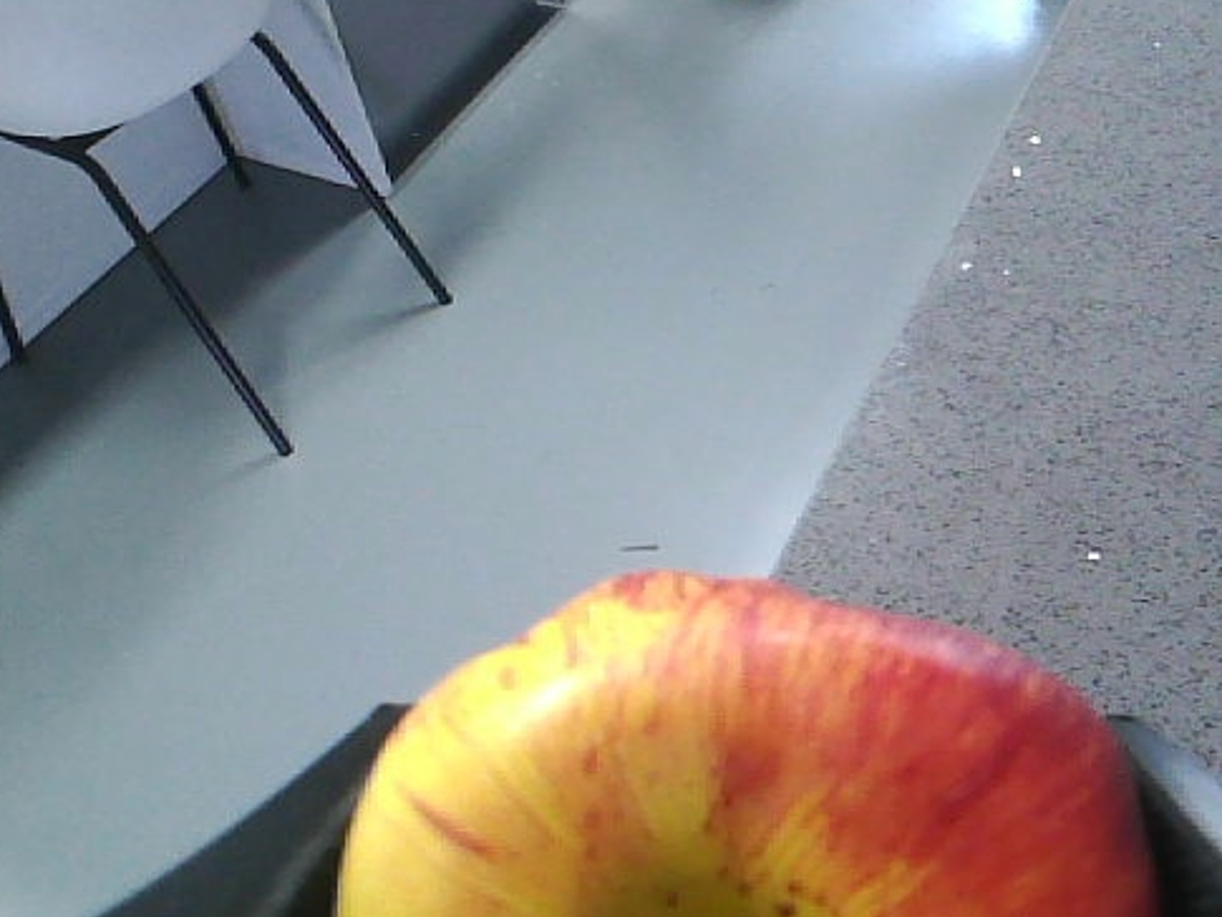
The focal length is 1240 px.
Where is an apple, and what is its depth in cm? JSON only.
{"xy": [747, 880], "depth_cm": 8.8}
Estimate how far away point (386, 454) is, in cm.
178.5
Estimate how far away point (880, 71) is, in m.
2.317
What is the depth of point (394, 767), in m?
0.092
